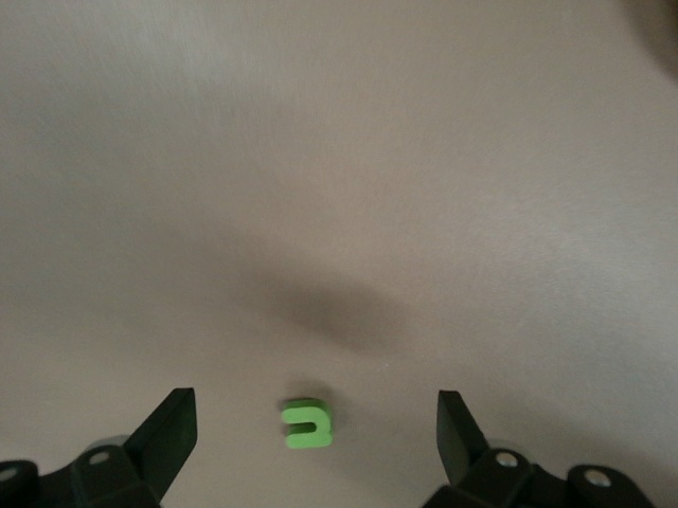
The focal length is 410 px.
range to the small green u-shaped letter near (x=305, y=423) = 21.4 centimetres
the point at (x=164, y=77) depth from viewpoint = 18.9 centimetres
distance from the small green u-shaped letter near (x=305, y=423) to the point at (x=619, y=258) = 17.5 centimetres
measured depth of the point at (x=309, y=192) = 19.5 centimetres
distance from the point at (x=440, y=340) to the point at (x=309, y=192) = 9.7 centimetres
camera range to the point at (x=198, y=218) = 20.0 centimetres
